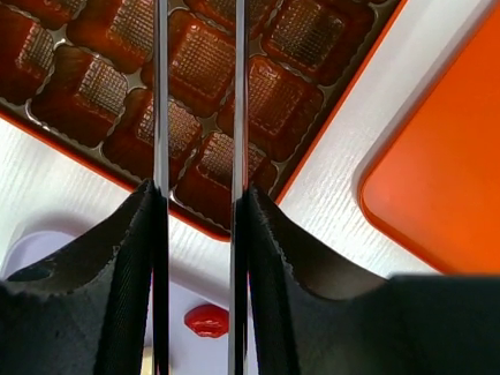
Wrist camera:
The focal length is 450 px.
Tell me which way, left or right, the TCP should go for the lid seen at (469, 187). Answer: Right
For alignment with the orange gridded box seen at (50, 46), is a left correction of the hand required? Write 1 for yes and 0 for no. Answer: 1
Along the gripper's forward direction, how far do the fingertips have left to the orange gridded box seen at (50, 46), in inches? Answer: 5.2 in
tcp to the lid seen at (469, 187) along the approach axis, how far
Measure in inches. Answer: 2.6 in
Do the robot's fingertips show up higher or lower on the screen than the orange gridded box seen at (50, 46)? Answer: Lower
